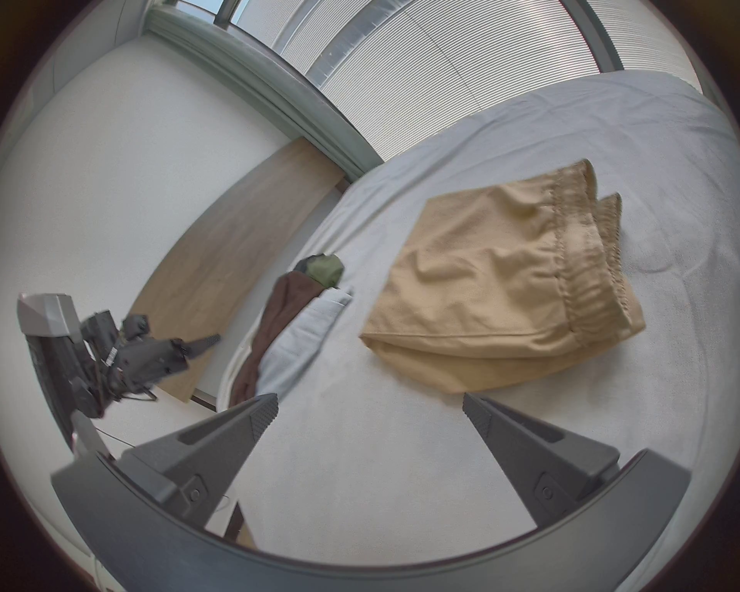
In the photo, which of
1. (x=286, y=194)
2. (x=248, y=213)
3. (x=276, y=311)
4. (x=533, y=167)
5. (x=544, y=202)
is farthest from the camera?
(x=286, y=194)

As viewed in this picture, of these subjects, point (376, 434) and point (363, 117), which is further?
point (363, 117)

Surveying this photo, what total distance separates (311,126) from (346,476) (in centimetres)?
144.1

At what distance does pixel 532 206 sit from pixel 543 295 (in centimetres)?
9.4

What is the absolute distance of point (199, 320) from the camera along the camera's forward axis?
657 millimetres

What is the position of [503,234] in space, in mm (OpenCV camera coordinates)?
(130, -60, 166)

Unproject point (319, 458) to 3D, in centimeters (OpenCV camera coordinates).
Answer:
(-6.0, 19.6, 19.6)

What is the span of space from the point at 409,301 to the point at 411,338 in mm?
40

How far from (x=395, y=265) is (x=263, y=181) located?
1.016 metres

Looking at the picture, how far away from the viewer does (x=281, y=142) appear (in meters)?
0.991

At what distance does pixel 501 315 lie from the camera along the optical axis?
4.72 inches

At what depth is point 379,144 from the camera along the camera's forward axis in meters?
1.028

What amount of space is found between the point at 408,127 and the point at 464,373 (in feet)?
4.084

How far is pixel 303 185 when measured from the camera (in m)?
1.013

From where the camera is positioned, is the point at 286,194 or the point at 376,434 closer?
the point at 376,434

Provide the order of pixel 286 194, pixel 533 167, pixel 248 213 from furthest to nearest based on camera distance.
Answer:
pixel 286 194
pixel 248 213
pixel 533 167

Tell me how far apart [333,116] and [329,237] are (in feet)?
2.676

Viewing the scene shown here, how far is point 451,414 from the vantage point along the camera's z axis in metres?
0.144

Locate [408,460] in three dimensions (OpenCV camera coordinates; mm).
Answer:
(34, 141, 141)

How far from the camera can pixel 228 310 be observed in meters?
0.736

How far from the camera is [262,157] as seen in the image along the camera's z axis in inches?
35.98

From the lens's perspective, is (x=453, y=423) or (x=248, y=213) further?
(x=248, y=213)

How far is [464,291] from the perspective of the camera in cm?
15.3
